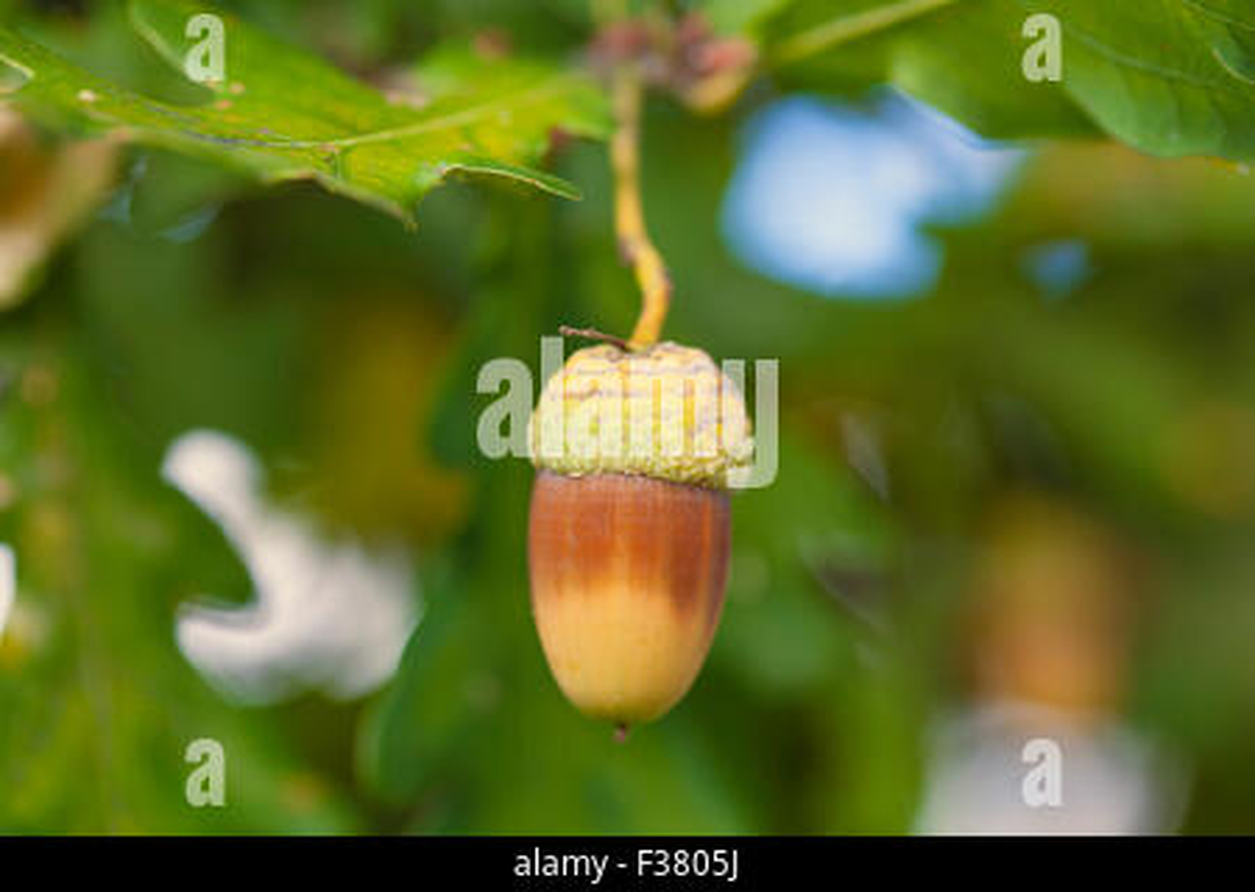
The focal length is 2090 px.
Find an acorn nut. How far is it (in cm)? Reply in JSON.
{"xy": [634, 522], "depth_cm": 16.4}
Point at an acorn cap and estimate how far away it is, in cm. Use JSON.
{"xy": [642, 416], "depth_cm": 16.5}
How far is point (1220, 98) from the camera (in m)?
0.163
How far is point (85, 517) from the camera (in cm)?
21.0
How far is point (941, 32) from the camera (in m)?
0.180
